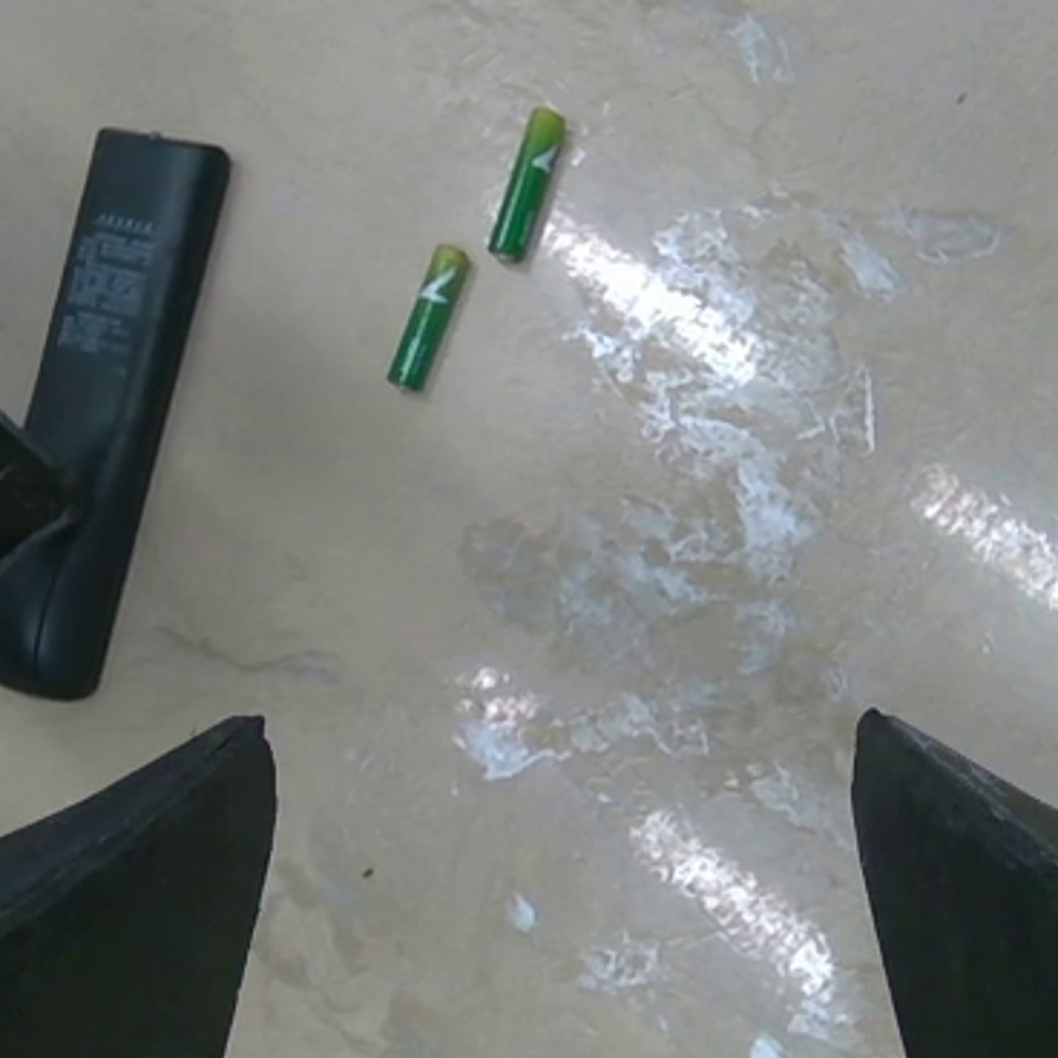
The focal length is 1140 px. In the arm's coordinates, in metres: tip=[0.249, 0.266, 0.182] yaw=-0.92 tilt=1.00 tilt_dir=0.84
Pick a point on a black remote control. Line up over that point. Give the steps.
Black remote control: pixel (38, 631)
Spot straight below the gripper: (741, 728)
Gap right in the image ≈ -0.217 m
Gap up in the image ≈ 0.031 m
Image right, in the arm's axes = (cos(yaw), sin(yaw)) = (cos(-0.92), sin(-0.92)) = (0.606, -0.796)
Image up, in the arm's axes = (-sin(yaw), cos(yaw)) = (0.796, 0.606)
Move = gap right × image right + gap up × image up = -0.217 × (0.606, -0.796) + 0.031 × (0.796, 0.606) = (-0.107, 0.192) m
Goal = tip + move = (0.249, 0.266) + (-0.107, 0.192) = (0.142, 0.458) m
Length of the move = √((-0.107)² + 0.192²) = 0.220 m
Lined up before the move (within 0.02 m)? 0.220 ≥ 0.02, so no
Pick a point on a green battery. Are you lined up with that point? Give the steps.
Green battery: pixel (524, 199)
Spot straight below the gripper: (741, 728)
Gap right in the image ≈ -0.058 m
Gap up in the image ≈ 0.152 m
Image right, in the arm's axes = (cos(yaw), sin(yaw)) = (cos(-0.92), sin(-0.92)) = (0.606, -0.796)
Image up, in the arm's axes = (-sin(yaw), cos(yaw)) = (0.796, 0.606)
Move = gap right × image right + gap up × image up = -0.058 × (0.606, -0.796) + 0.152 × (0.796, 0.606) = (0.086, 0.138) m
Goal = tip + move = (0.249, 0.266) + (0.086, 0.138) = (0.335, 0.404) m
Length of the move = √(0.086² + 0.138²) = 0.163 m
Lined up (within 0.02 m)? 0.163 ≥ 0.02, so no
